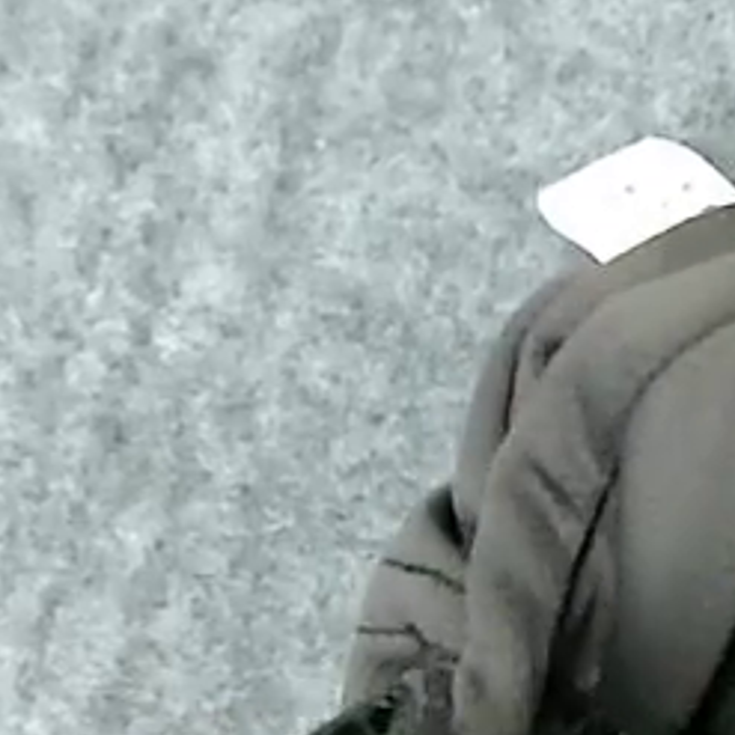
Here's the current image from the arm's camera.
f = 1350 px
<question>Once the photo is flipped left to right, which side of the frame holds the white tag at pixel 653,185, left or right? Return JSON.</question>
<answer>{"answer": "left"}</answer>
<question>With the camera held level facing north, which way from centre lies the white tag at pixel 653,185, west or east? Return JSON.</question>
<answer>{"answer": "east"}</answer>
